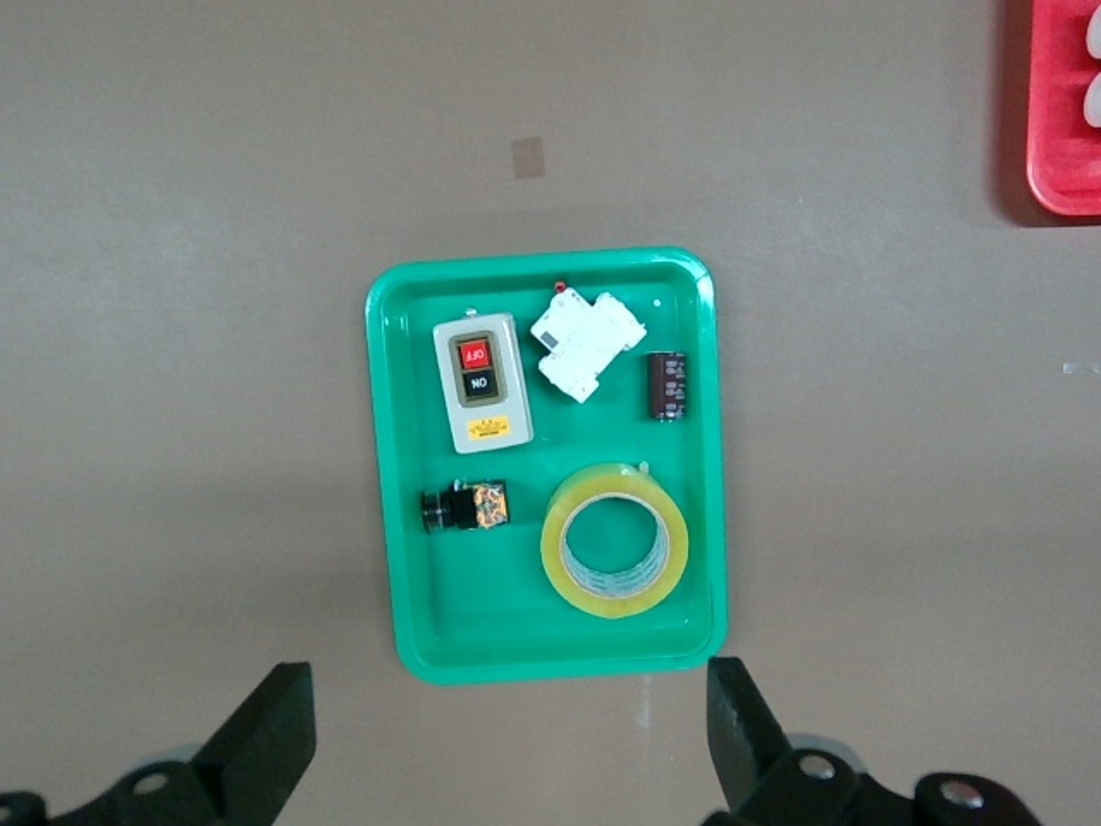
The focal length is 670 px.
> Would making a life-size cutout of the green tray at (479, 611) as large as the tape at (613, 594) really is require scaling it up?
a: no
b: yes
a
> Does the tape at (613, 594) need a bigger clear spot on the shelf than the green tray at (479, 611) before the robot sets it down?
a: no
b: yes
a
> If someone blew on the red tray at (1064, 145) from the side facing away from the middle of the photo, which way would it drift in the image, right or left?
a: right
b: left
b
